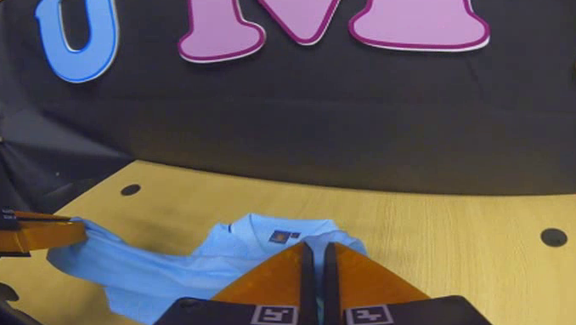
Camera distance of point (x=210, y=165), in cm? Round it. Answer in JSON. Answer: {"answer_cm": 54}
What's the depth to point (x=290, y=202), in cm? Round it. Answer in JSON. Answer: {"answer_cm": 49}
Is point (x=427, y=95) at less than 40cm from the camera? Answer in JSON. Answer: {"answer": true}
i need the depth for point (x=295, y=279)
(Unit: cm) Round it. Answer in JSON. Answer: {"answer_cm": 10}
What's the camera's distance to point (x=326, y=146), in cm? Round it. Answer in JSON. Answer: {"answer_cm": 39}
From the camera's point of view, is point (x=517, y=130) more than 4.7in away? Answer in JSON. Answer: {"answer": true}
